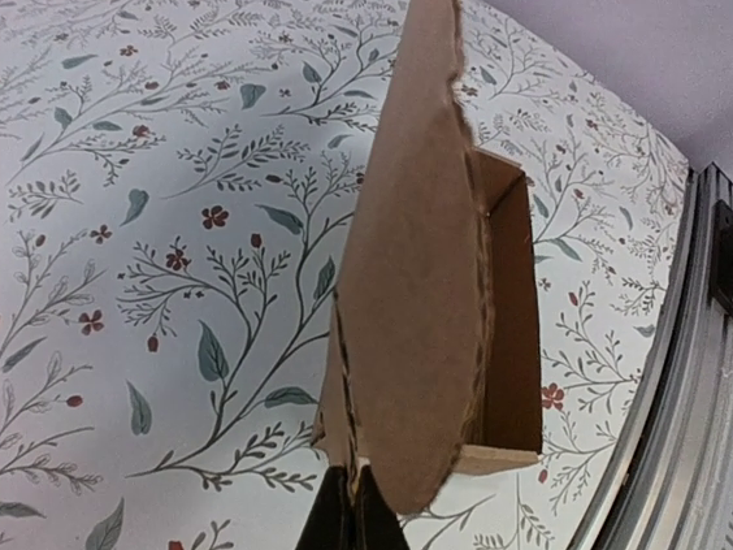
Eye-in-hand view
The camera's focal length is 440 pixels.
* **distance camera to point x=33, y=414:** 163 mm.
* **distance camera to point x=625, y=103:** 533 mm.
* **distance camera to point x=324, y=494:** 81 mm.
* **distance camera to point x=313, y=224:** 264 mm.
* **distance camera to point x=59, y=99:** 261 mm.
